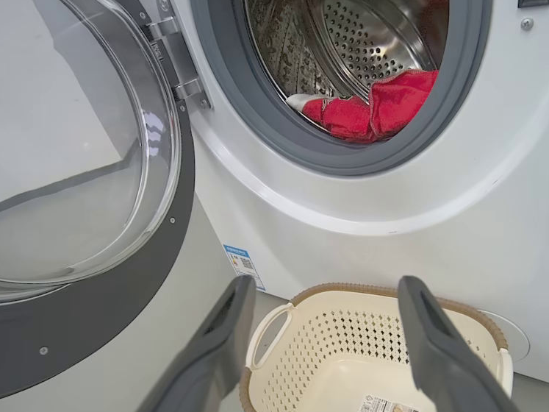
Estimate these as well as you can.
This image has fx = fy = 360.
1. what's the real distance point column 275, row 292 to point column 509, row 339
about 427 millimeters
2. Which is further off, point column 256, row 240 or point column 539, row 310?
point column 256, row 240
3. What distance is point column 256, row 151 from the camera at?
about 550 millimeters
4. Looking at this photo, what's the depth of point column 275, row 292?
about 722 millimeters
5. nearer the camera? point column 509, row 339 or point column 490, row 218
point column 490, row 218
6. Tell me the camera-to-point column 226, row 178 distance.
about 608 millimeters
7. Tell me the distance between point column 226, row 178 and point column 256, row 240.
about 122 millimeters
